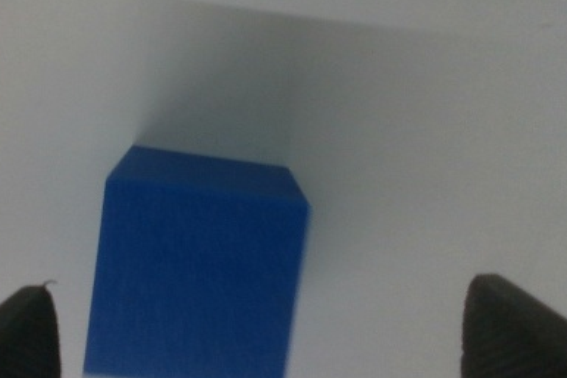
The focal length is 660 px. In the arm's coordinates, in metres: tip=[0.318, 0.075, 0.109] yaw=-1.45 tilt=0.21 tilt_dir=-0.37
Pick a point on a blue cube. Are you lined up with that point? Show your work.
Blue cube: pixel (200, 271)
Going straight down, the gripper lands at: (233, 252)
Gap right in the picture ≈ -0.009 m
Gap up in the picture ≈ -0.004 m
Picture right, in the arm's axes = (cos(yaw), sin(yaw)) = (cos(-1.45), sin(-1.45)) = (0.121, -0.993)
Picture up, in the arm's axes = (-sin(yaw), cos(yaw)) = (0.993, 0.121)
Move = gap right * picture right + gap up * picture up = -0.009 * (0.121, -0.993) + (-0.004) * (0.993, 0.121) = (-0.005, 0.008) m
Goal = tip + move = (0.318, 0.075) + (-0.005, 0.008) = (0.313, 0.083) m
Distance to move = sqrt((-0.005)^2 + 0.008^2) = 0.009 m
Lined up (within 0.02 m)? 0.009 < 0.02, so yes
